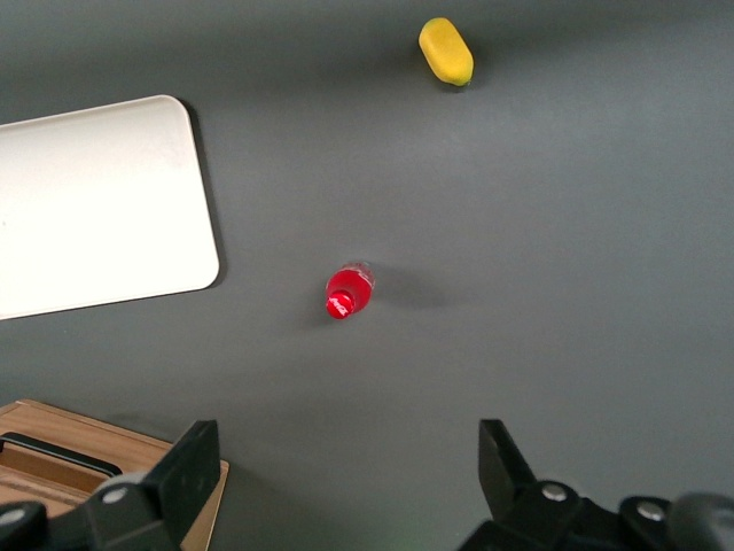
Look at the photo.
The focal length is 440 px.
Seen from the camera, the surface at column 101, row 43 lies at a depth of 59.9 cm.
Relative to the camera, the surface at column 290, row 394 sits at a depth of 65.9 cm.
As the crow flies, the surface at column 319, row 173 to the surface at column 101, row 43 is 34.7 cm.
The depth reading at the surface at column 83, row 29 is 59.7 cm.
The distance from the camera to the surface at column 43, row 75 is 60.9 cm.
